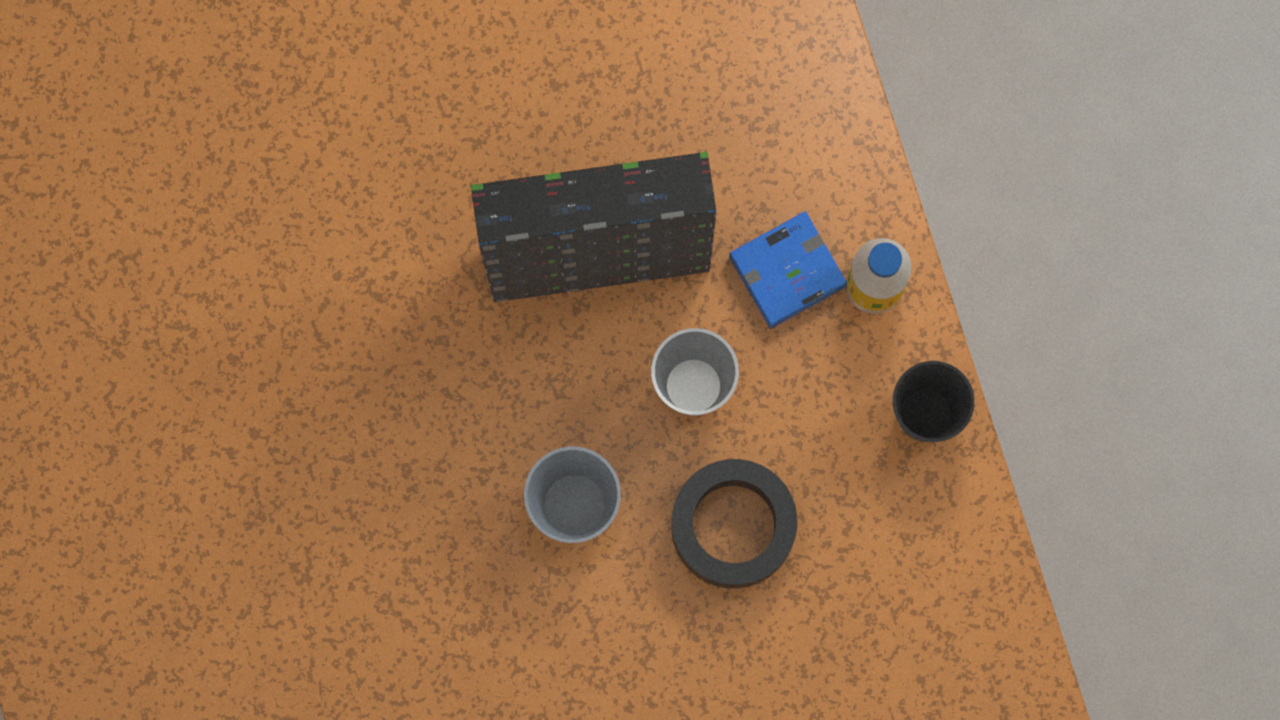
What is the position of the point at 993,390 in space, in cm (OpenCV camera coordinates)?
(40.7, 3.5, 375.3)

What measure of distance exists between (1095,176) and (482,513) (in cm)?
108.5

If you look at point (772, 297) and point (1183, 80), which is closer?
point (772, 297)

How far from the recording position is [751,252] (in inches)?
119.21

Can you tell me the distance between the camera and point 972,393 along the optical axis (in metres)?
2.95

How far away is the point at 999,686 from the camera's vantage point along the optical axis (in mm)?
2995

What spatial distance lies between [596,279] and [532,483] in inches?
7.98

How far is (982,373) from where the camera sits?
3.76m

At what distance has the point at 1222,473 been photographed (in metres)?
3.74

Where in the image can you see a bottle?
(878, 275)

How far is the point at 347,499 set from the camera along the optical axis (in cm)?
302.2

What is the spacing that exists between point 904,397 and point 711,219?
324 millimetres

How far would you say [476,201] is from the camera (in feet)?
9.10

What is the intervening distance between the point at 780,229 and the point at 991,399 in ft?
2.59

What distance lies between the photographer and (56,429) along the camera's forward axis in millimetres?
3032

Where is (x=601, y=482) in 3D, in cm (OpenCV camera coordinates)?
(-3.5, 11.3, 299.7)

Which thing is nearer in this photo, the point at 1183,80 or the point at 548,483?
the point at 548,483

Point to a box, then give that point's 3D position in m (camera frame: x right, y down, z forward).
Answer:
(596,226), at (-0.037, -0.113, 2.769)
